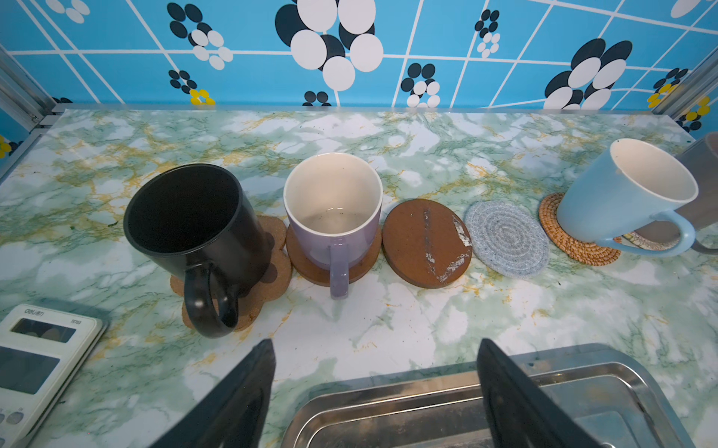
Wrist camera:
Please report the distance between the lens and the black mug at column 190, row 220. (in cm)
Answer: 23.9 centimetres
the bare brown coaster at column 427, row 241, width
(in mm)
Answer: 108 millimetres
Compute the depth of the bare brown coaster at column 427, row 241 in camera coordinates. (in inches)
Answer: 11.8 inches
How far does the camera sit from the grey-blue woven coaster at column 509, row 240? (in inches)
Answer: 12.5 inches
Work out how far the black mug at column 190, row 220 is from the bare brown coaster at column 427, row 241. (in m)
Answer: 0.248 metres
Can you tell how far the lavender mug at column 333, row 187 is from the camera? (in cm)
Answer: 27.4 centimetres
